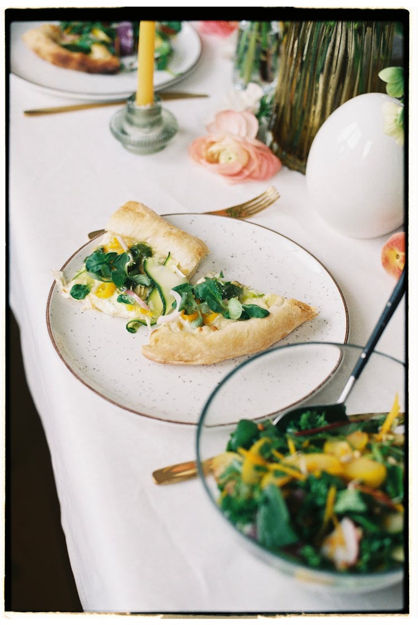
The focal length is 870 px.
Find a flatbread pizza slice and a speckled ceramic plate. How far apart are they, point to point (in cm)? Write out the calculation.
Flatbread pizza slice: pixel (222, 322), depth ≈ 77.0 cm
Speckled ceramic plate: pixel (192, 384), depth ≈ 73.8 cm
Gap across the image ≈ 5.9 cm
Depth gap = 77.0 - 73.8 = 3.2 cm
Distance = sqrt(gap across the image^2 + depth gap^2) = sqrt(5.9^2 + 3.2^2) = 6.7 cm
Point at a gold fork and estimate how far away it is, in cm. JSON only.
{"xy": [236, 209], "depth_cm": 93.8}
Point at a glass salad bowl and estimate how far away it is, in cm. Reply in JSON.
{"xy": [311, 464], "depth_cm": 61.4}
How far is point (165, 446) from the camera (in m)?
0.700
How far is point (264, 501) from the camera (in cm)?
59.1
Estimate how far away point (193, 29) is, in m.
1.240
